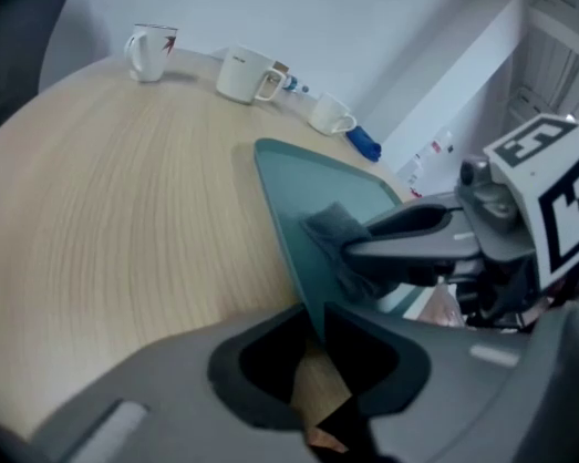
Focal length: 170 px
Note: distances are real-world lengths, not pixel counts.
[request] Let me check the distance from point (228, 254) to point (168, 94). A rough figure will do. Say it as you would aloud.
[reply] twenty-seven centimetres
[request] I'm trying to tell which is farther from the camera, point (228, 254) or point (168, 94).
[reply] point (168, 94)
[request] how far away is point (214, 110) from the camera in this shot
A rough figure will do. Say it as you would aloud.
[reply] twenty-one centimetres
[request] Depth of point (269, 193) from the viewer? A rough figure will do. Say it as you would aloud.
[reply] sixteen centimetres
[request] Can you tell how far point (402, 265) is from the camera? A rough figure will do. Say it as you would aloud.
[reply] nine centimetres
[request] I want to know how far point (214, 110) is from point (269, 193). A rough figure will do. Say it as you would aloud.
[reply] eighteen centimetres
